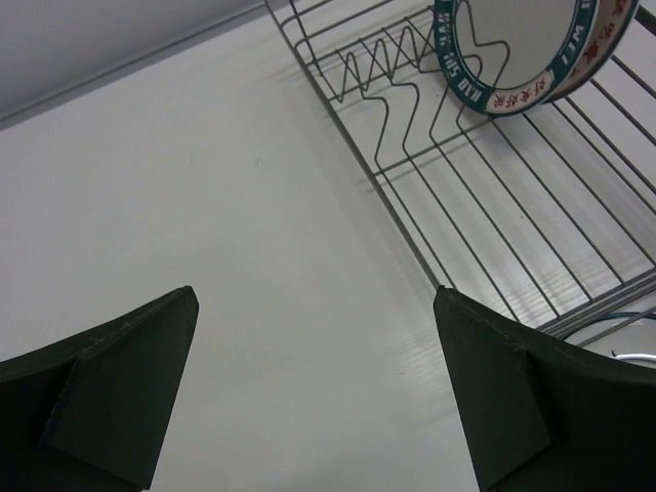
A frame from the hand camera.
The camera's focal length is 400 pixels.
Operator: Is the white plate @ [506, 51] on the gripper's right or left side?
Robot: right
